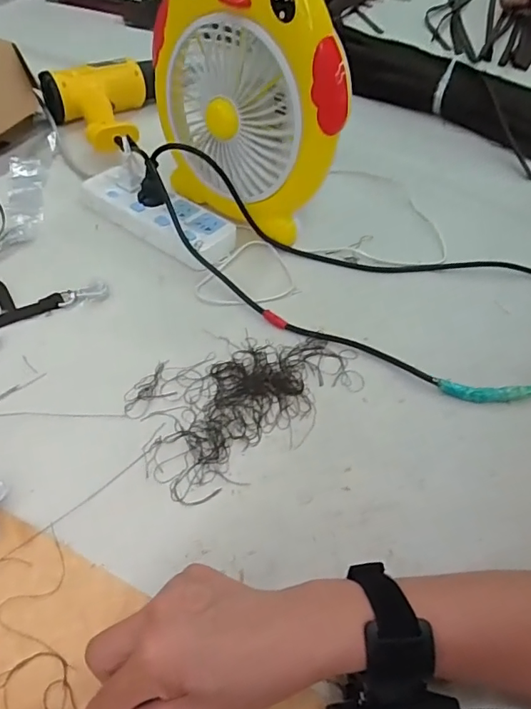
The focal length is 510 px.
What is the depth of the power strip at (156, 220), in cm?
61.6
